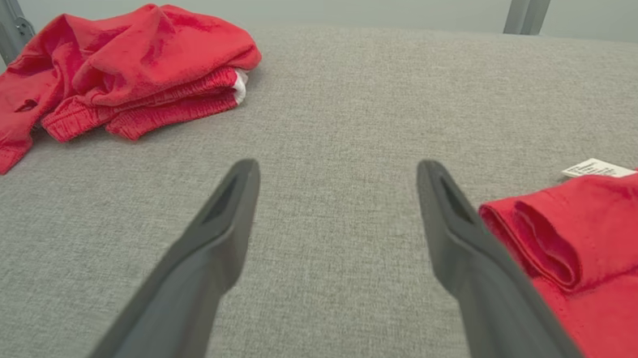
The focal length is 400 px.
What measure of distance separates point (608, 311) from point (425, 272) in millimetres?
75

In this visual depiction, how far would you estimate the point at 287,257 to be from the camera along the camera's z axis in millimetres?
192

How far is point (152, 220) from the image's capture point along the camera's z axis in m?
0.21

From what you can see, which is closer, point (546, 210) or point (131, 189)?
point (546, 210)

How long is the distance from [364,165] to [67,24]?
21.7 cm

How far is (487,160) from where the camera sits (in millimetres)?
232

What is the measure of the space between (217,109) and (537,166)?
207mm

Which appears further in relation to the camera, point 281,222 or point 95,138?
point 95,138

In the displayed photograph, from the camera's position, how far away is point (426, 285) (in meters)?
0.18

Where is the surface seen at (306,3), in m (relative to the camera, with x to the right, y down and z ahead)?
(-0.020, -0.298, 0.652)

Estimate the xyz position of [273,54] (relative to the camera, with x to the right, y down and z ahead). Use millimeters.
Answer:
(-39, -108, 338)

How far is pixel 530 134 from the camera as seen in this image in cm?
24.7

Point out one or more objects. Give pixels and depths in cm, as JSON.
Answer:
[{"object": "rolled hem", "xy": [634, 227], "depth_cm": 17.4}]

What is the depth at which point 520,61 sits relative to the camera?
0.32 metres

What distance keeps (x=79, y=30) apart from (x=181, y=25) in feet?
0.25

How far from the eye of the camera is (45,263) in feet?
0.65

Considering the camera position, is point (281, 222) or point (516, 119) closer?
point (281, 222)

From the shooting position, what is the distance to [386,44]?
35.4 cm
